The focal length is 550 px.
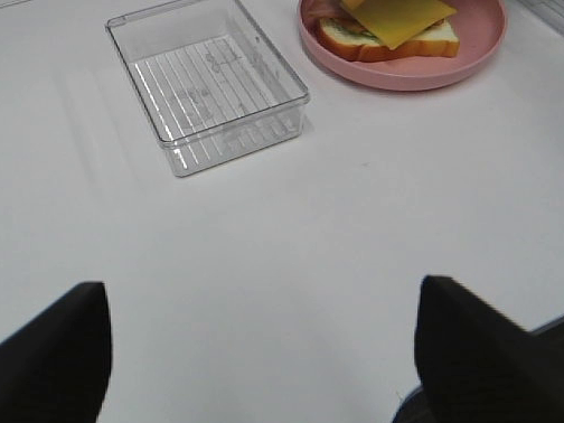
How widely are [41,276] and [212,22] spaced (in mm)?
314

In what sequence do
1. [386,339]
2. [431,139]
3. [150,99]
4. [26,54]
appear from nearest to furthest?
[386,339]
[431,139]
[150,99]
[26,54]

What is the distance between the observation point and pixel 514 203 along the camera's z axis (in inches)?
17.75

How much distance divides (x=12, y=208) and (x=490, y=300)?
0.375 m

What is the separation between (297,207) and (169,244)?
106 millimetres

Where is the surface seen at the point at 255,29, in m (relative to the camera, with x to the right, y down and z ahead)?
(-0.025, -0.174, 0.517)

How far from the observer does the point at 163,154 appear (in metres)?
0.483

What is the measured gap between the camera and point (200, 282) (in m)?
0.408

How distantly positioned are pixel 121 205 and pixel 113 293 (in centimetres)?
8.1

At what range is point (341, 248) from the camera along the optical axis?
42.5 cm

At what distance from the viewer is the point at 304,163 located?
0.476 meters

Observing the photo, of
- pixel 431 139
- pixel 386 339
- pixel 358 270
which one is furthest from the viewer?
pixel 431 139

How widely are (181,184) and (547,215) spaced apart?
0.293 metres

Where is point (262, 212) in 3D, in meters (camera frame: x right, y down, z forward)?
(-0.016, 0.000, 0.446)

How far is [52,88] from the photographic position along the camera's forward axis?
53.7 centimetres

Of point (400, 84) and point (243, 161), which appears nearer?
point (243, 161)

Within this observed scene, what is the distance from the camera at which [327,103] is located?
52.2 centimetres

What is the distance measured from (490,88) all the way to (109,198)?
0.367 metres

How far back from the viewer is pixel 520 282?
40.8 centimetres

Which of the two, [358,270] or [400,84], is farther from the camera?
[400,84]

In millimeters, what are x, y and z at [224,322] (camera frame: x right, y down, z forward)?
(-40, 77, 389)

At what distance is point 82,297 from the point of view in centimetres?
10.6

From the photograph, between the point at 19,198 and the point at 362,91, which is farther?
the point at 362,91
